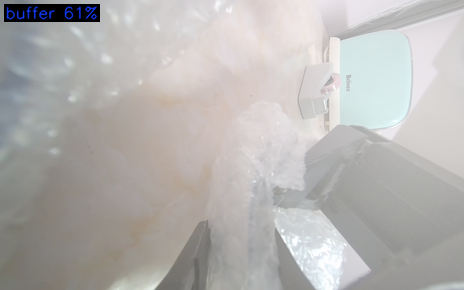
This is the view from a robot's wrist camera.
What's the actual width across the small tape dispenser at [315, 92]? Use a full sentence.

To grasp the small tape dispenser at [315, 92], the gripper must open about 65 mm.

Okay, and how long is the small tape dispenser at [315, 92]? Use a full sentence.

At full length, the small tape dispenser at [315, 92] measures close to 115 mm.

